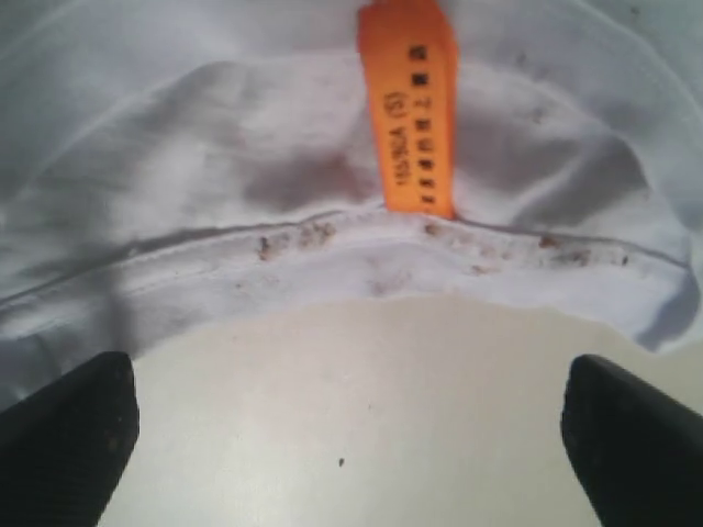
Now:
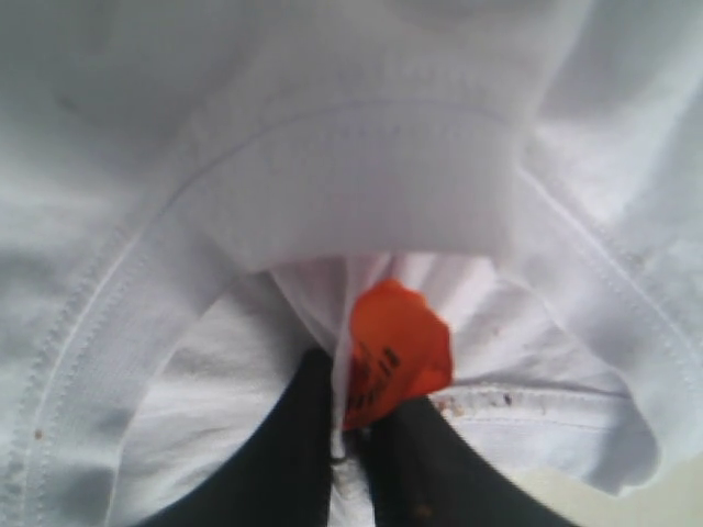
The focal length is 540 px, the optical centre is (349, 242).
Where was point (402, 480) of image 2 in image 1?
on the gripper
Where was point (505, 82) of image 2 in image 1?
out of view
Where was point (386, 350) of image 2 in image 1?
moved
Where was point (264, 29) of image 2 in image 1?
out of view
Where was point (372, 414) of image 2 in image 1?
on the gripper
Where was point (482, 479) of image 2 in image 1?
on the gripper
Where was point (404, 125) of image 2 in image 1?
out of view
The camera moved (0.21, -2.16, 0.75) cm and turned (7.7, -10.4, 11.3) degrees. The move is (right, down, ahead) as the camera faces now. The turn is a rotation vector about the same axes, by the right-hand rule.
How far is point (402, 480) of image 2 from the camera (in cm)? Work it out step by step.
Match in image 1: it moves with the camera, so can't triangulate
Depth ≈ 7.4 cm
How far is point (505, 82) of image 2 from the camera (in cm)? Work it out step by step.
Match in image 1: out of view, so can't triangulate
Depth ≈ 9.2 cm
